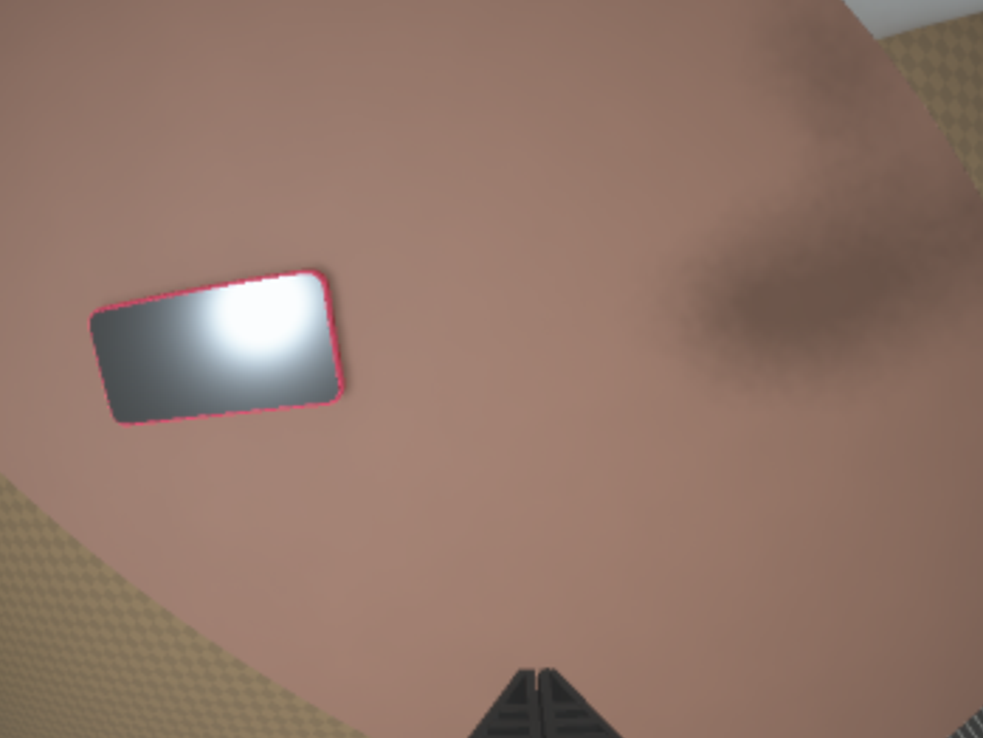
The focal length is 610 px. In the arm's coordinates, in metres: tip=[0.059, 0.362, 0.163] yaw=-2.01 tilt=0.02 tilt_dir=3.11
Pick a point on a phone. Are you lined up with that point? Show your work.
Phone: pixel (221, 350)
Going straight down, the gripper lands at: (504, 387)
Gap right in the picture ≈ -0.151 m
Gap up in the picture ≈ 0.025 m
Picture right, in the arm's axes = (cos(yaw), sin(yaw)) = (cos(-2.01), sin(-2.01)) = (-0.425, -0.905)
Picture up, in the arm's axes = (-sin(yaw), cos(yaw)) = (0.905, -0.425)
Move = gap right × picture right + gap up × picture up = -0.151 × (-0.425, -0.905) + 0.025 × (0.905, -0.425) = (0.087, 0.126) m
New position = tip + move = (0.059, 0.362) + (0.087, 0.126) = (0.146, 0.488) m
Distance to move = √(0.087² + 0.126²) = 0.153 m
Lined up (within 0.02 m)? 0.153 ≥ 0.02, so no
